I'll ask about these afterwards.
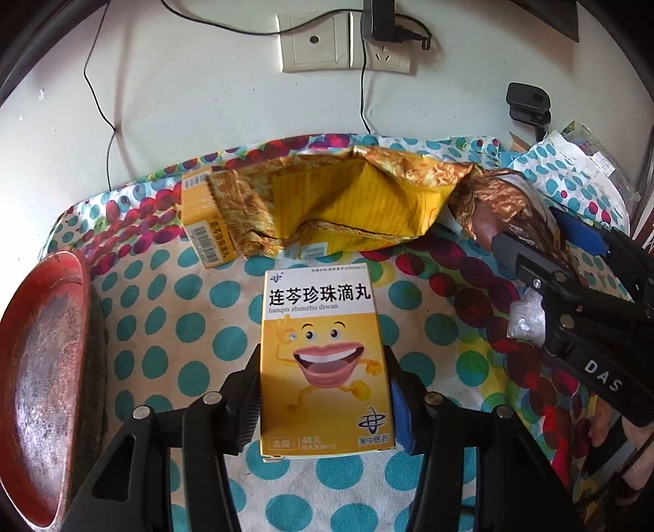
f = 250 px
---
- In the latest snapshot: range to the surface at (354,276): 4.6 in.
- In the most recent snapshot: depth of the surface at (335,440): 3.1 in.
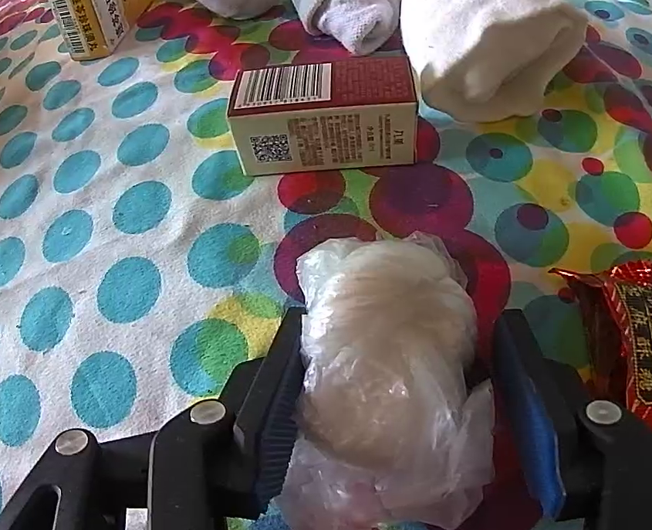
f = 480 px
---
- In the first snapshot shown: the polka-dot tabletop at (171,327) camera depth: 6.2 in.
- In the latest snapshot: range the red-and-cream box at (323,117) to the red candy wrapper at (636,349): 4.4 in.
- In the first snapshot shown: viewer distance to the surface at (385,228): 5.4 in.
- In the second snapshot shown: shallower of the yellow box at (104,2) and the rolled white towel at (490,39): The rolled white towel.
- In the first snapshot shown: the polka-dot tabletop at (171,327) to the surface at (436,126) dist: 17.0 in.
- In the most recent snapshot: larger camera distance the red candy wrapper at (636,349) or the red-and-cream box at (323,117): The red-and-cream box.
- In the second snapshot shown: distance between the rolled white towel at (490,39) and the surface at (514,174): 1.9 in.
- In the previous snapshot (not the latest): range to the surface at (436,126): 12.3 in.
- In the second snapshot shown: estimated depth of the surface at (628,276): 4.6 in.
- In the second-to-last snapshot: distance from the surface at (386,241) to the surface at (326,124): 9.4 in.
